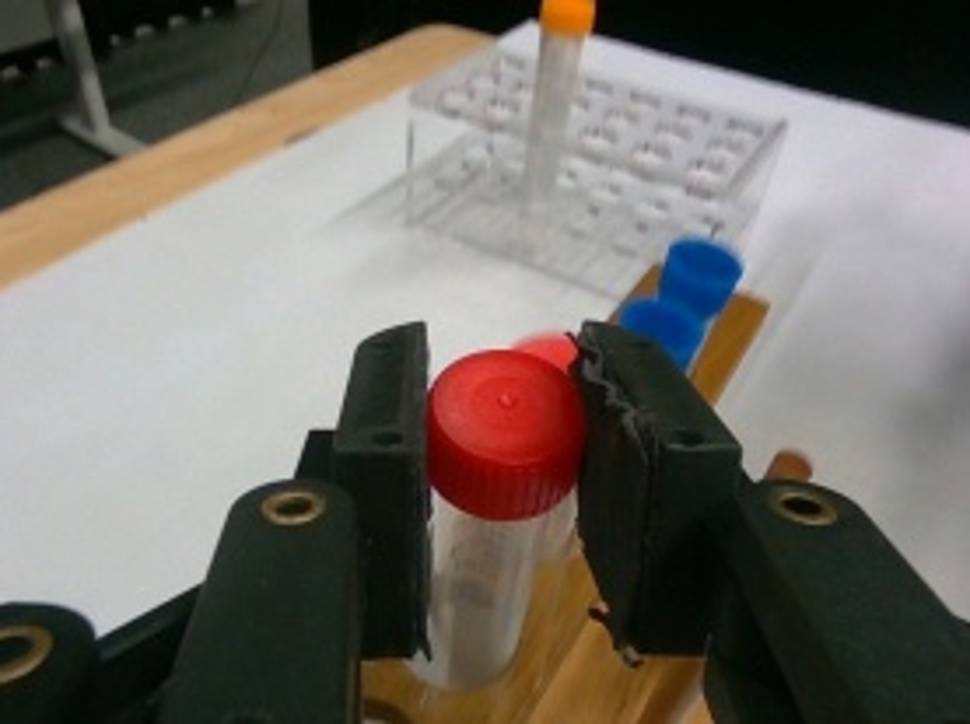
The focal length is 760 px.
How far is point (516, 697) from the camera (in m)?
0.129
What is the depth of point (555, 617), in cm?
14.0
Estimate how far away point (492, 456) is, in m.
0.085
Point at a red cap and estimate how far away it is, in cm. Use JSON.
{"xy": [506, 417], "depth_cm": 9.0}
